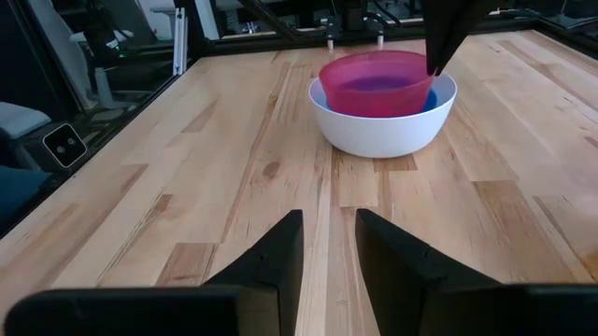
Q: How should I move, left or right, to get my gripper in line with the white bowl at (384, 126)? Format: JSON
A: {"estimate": "right"}
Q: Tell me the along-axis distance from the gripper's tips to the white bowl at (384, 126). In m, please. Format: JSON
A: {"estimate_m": 0.186}
